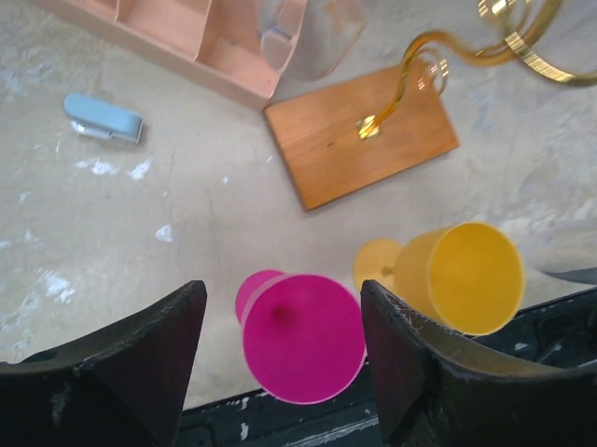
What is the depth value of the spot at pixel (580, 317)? approximately 480mm
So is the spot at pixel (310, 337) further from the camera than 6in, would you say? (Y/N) Y
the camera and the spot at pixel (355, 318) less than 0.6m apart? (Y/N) Y
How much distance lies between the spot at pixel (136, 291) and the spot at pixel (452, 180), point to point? approximately 391mm
